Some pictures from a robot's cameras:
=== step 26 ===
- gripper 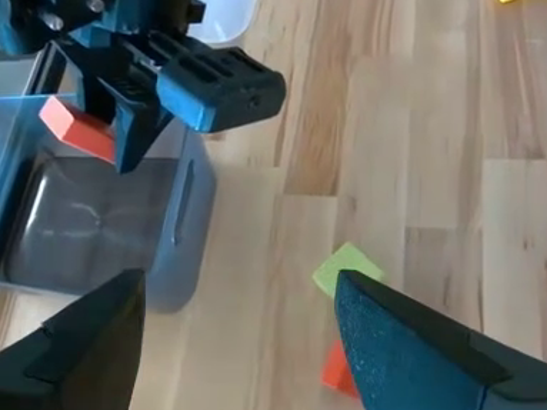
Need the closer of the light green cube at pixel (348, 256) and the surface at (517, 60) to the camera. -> the light green cube at pixel (348, 256)
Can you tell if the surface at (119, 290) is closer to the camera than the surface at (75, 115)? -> yes
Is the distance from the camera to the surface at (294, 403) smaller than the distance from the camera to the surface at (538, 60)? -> yes
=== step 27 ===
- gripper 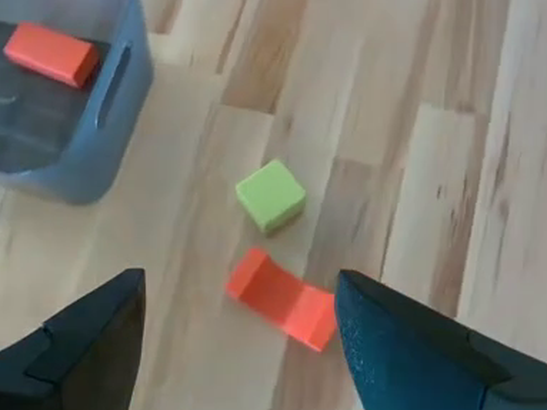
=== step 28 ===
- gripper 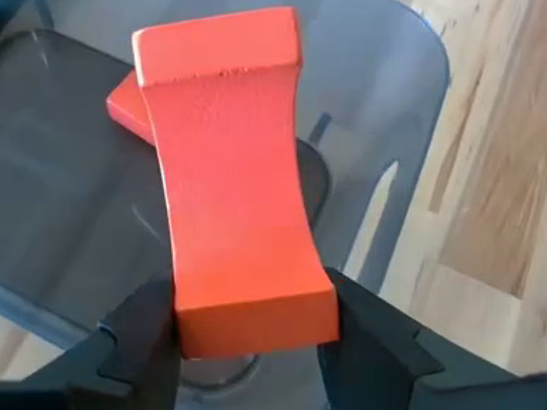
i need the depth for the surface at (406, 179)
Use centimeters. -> 22.6 cm
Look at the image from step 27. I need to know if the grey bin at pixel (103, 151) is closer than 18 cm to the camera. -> no
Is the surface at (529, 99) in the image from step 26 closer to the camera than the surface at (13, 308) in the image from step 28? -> no
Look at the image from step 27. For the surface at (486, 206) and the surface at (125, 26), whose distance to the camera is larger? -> the surface at (486, 206)
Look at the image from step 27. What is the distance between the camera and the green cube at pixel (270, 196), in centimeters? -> 26.9 cm
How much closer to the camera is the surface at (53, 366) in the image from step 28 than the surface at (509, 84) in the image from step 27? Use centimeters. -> 26.2 cm
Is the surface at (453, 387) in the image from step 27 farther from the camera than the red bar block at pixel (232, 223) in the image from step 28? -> no
